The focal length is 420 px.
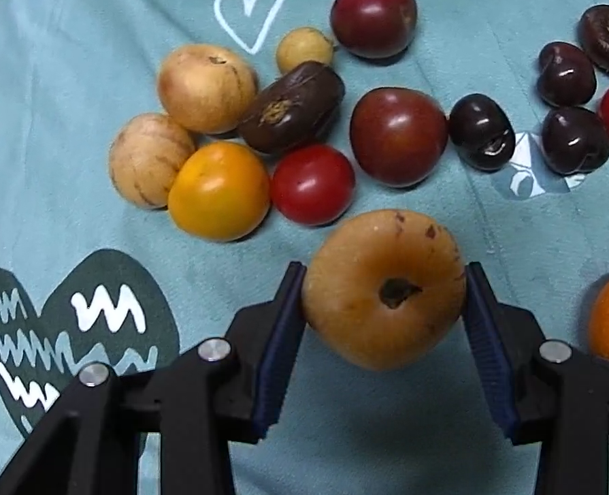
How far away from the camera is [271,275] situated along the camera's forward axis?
169mm

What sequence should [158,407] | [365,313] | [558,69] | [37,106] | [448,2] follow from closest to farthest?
[158,407]
[365,313]
[558,69]
[448,2]
[37,106]

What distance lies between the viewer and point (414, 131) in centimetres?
13.9

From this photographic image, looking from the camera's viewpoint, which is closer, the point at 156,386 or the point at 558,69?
the point at 156,386

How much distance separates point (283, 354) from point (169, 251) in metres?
0.102

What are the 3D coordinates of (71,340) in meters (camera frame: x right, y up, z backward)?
(-0.112, -0.049, -0.175)

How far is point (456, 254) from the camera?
0.106m

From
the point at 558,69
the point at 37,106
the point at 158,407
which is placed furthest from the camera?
the point at 37,106

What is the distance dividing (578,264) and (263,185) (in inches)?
5.18

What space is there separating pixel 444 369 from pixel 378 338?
0.062 meters

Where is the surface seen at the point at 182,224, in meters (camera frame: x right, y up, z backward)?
(-0.048, 0.008, -0.160)

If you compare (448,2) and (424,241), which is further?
(448,2)

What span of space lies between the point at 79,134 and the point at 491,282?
0.215 metres

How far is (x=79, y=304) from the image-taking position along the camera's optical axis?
180mm

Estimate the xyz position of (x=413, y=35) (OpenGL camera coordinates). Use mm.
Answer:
(48, 96, -168)

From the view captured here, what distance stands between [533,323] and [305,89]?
109 millimetres

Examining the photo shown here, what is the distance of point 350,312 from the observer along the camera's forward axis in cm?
10.3

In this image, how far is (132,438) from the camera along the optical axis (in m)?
0.078

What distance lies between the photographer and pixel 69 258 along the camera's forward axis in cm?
18.7

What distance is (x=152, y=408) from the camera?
3.04 inches

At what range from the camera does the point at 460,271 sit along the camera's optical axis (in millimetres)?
106

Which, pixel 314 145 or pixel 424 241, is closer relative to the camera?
pixel 424 241

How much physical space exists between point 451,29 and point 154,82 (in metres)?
0.156
